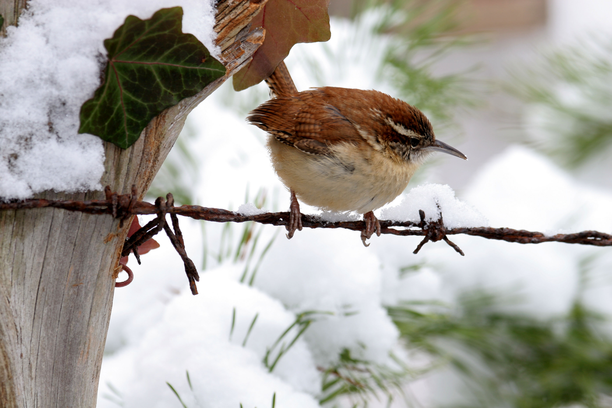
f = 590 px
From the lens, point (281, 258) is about 28.7 centimetres away.
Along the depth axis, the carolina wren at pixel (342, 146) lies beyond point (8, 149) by 7.5 centimetres.
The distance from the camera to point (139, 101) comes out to 18.0 centimetres.
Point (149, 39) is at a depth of 17.6 centimetres.
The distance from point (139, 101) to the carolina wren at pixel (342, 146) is 9.6 centimetres.
